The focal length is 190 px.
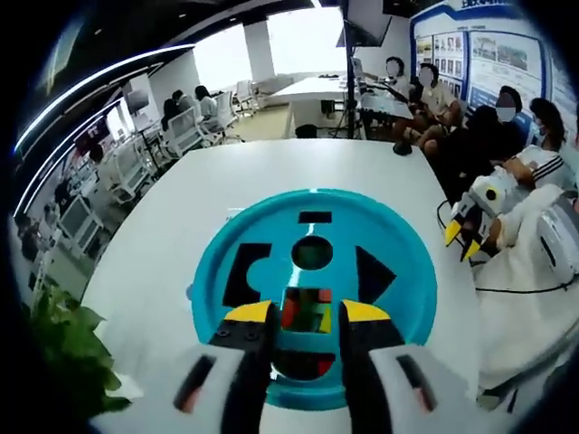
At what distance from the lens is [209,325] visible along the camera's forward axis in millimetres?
113

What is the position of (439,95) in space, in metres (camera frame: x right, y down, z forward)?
(1.575, -1.428, 1.393)

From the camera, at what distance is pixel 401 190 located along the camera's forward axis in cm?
48.7

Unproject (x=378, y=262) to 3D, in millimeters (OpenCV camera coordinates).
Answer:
(62, 35, 142)

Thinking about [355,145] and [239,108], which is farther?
[239,108]

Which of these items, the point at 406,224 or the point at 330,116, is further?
the point at 330,116

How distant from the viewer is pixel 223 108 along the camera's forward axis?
2.366 m

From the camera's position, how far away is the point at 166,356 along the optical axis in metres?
0.234

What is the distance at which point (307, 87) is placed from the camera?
2085 mm

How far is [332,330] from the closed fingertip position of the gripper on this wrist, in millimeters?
35

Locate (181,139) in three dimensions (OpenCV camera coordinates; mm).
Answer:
(-1453, -966, 1810)

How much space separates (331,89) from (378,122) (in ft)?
2.861

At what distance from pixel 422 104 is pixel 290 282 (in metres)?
2.733

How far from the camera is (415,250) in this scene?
136 millimetres

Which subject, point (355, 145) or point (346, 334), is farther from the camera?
point (355, 145)

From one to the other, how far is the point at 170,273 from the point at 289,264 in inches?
15.64

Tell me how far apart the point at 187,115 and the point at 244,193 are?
80.80 inches

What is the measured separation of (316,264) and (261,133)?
3186 millimetres

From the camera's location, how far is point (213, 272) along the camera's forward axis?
0.150 metres

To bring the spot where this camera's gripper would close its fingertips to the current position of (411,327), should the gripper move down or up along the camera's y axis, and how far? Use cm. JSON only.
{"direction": "down", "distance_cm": 2.3}

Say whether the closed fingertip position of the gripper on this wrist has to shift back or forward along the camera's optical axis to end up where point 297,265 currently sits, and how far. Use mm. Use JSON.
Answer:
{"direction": "forward", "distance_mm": 27}

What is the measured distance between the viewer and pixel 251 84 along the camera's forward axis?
3251mm

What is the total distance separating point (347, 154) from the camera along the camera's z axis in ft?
2.123

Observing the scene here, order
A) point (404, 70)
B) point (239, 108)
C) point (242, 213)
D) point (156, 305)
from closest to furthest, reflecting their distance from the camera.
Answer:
point (242, 213) → point (156, 305) → point (404, 70) → point (239, 108)

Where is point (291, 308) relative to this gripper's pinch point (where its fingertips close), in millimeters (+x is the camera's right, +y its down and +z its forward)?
(-5, 13, 1)

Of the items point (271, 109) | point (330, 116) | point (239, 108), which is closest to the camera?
point (330, 116)

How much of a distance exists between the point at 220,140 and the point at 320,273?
3.090 m
